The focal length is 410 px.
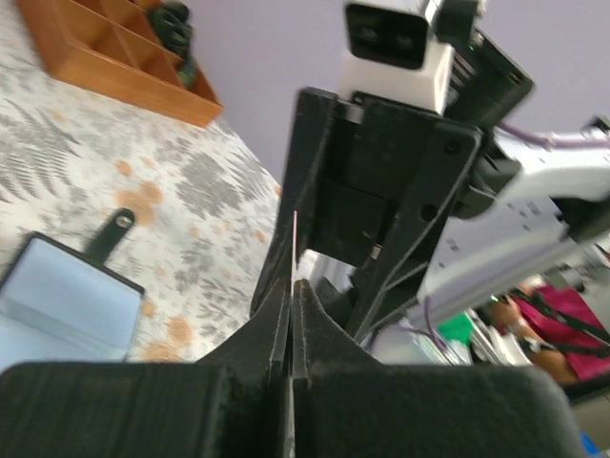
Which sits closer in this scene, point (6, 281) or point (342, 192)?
point (342, 192)

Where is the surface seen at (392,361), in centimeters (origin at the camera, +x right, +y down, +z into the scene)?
(15.2, 23.1, 71.4)

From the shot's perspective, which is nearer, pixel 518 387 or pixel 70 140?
pixel 518 387

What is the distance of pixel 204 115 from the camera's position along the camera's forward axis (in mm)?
638

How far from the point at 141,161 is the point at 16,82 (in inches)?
5.53

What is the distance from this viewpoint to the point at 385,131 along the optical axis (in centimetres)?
21.7

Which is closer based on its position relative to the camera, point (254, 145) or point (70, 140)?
point (70, 140)

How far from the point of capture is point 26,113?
385mm

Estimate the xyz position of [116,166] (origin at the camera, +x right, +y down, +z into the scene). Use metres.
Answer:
(-0.206, -0.068, 0.444)

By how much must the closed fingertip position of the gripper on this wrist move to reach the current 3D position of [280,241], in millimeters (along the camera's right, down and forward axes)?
(-8, -14, 58)

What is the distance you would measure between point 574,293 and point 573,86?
0.68 m

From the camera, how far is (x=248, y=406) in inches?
1.73

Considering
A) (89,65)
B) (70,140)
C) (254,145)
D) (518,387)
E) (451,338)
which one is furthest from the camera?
(451,338)

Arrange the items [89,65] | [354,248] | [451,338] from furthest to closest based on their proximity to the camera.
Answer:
[451,338] > [89,65] > [354,248]

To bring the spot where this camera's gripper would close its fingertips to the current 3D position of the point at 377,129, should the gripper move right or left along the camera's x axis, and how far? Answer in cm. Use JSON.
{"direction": "right", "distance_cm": 4.3}

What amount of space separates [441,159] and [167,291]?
298mm

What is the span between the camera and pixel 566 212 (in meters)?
0.47

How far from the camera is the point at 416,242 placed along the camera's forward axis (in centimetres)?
20.1

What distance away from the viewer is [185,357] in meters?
0.37

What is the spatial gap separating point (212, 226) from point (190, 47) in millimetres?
307

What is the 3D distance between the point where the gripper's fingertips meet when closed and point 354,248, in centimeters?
10.8

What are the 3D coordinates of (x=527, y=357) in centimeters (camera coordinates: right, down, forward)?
(74.7, 43.1, 137.0)

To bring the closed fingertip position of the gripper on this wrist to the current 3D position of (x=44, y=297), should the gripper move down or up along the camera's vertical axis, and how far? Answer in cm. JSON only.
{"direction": "down", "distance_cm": 2.8}

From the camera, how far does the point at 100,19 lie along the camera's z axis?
50.7 cm

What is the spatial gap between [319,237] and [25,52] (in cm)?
40.6

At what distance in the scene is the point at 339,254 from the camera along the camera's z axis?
25.6cm

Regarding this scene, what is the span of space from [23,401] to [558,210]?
1.791 ft
